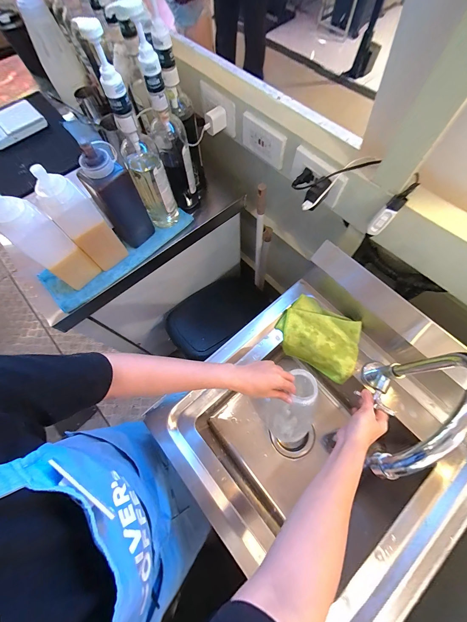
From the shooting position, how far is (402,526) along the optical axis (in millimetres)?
416

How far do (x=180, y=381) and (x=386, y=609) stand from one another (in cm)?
46.4

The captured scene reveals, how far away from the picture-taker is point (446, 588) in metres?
0.60

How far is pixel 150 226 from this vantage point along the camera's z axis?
66.3 centimetres

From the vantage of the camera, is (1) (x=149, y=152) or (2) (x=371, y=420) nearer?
(2) (x=371, y=420)

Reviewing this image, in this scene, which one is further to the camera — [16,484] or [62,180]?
[62,180]

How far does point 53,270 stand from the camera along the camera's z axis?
51.8 cm

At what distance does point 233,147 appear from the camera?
2.145ft

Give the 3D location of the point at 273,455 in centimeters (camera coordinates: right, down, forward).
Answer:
(10.4, 37.4, 64.1)

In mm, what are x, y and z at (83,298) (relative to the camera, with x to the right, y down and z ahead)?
(-355, -30, 587)

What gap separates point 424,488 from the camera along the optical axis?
0.43 metres

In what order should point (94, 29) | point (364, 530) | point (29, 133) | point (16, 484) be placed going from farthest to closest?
1. point (29, 133)
2. point (364, 530)
3. point (94, 29)
4. point (16, 484)

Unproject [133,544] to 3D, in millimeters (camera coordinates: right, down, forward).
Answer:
(-122, 286, 303)

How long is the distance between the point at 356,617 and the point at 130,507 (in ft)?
1.26

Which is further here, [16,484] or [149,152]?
[149,152]

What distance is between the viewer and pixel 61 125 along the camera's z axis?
85.4 cm

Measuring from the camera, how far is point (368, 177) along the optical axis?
0.43 m

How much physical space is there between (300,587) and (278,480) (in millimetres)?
407

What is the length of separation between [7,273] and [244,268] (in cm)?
153.0

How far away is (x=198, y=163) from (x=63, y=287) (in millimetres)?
460

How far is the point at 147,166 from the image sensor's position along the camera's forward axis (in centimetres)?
52.3

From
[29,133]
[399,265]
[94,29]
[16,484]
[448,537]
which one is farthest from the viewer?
[29,133]

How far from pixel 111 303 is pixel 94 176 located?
303 millimetres
